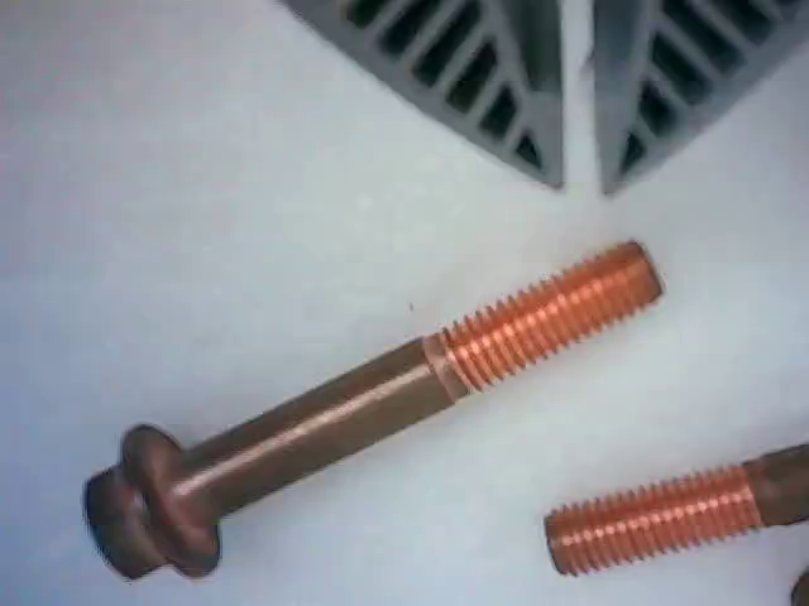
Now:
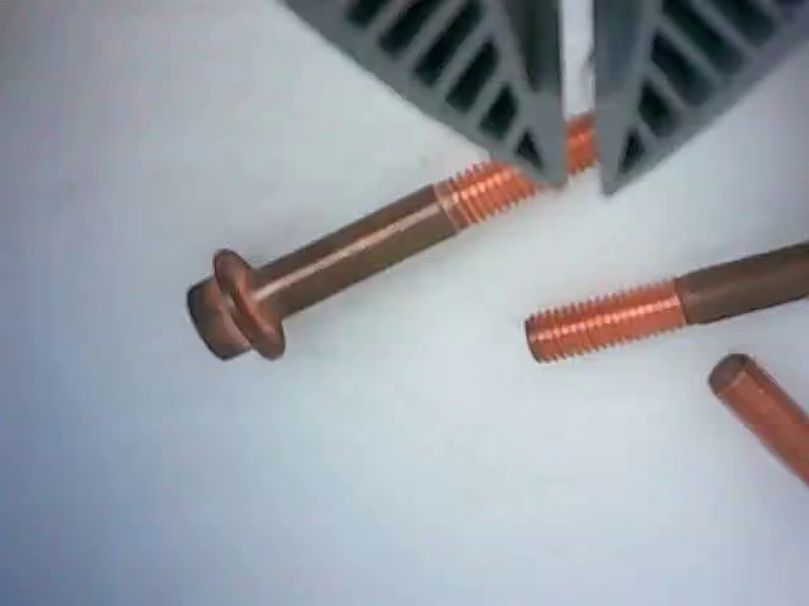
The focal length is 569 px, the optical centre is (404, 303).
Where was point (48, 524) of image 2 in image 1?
out of view
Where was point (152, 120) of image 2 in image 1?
out of view
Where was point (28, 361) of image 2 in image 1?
out of view
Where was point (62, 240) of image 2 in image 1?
out of view
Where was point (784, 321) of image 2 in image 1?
out of view
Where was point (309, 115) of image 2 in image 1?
out of view
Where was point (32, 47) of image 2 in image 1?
out of view
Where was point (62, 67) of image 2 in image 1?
out of view
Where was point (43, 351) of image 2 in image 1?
out of view
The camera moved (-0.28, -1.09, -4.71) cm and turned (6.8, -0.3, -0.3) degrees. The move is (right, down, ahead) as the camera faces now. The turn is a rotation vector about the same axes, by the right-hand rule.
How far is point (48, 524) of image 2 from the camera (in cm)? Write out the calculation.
Same point in image 1: out of view, so can't triangulate
Depth ~ 20.9 cm
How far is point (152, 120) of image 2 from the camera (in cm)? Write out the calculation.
Same point in image 1: out of view, so can't triangulate
Depth ~ 25.7 cm
